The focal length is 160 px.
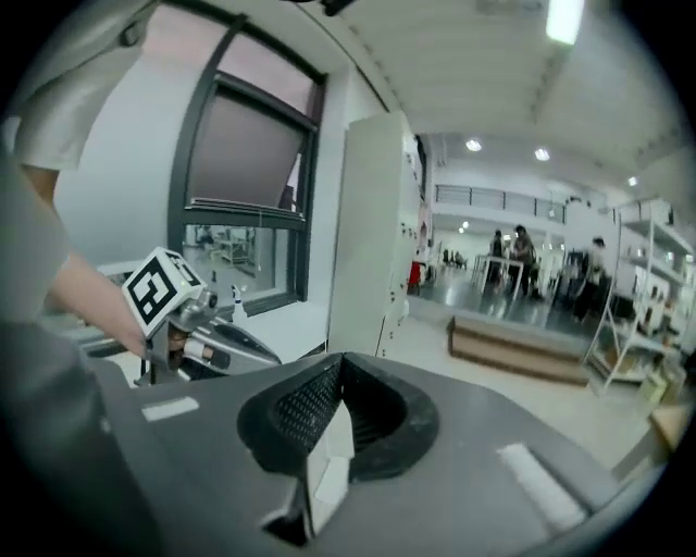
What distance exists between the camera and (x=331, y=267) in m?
1.180

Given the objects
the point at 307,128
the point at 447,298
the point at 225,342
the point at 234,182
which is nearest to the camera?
the point at 225,342

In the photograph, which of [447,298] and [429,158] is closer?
[447,298]

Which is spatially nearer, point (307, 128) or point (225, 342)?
point (225, 342)

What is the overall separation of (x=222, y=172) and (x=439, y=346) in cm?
228.2

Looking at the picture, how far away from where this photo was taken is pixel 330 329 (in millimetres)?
1248

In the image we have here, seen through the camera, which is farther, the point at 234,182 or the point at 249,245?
the point at 249,245

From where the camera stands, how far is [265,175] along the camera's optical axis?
0.954 meters

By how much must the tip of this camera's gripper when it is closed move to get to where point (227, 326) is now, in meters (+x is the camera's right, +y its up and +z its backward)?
(-0.150, -0.016, -0.077)

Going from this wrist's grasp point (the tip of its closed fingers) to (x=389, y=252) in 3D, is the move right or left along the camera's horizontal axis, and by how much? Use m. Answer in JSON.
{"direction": "right", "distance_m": 0.262}

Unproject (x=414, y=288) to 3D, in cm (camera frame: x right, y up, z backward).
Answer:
(99.8, -21.0, -228.0)

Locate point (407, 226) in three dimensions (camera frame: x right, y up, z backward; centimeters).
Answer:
(43.1, 33.9, -109.8)

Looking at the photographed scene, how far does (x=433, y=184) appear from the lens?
5.748m

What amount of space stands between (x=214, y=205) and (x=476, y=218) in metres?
7.474

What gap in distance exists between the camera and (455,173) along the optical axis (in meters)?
5.200

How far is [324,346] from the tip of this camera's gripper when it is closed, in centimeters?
134.0

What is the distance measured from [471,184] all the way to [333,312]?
7.276 m

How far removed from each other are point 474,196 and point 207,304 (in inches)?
303.21

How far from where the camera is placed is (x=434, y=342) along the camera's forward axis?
1.567 meters

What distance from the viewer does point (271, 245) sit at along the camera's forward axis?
1226 millimetres

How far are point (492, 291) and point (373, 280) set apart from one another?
3219mm

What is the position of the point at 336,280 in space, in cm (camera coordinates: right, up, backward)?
(-7.1, -4.0, -115.0)

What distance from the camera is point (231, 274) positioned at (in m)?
0.988

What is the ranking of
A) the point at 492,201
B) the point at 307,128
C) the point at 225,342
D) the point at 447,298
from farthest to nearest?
the point at 492,201 → the point at 447,298 → the point at 307,128 → the point at 225,342

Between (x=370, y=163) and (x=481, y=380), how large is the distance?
184.2 cm

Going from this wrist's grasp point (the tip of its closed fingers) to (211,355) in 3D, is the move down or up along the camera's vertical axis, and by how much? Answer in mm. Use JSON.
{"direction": "down", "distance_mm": 28}

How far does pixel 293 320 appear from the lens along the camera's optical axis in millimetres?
1171
